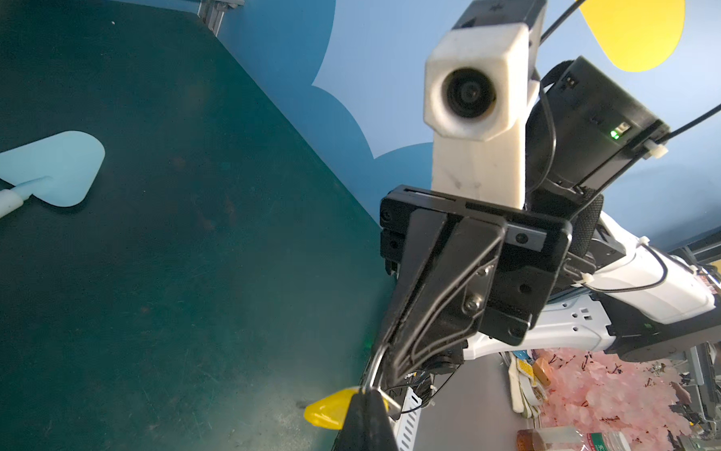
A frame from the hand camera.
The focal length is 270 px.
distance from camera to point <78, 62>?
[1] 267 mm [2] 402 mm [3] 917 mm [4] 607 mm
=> 2
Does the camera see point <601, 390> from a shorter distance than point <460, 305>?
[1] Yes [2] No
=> 2
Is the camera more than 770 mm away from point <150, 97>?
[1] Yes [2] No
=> 2
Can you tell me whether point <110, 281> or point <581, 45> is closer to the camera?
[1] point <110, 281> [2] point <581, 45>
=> 1
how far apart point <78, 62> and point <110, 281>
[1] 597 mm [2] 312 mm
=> 2
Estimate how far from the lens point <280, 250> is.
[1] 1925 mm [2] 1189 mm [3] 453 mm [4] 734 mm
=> 3
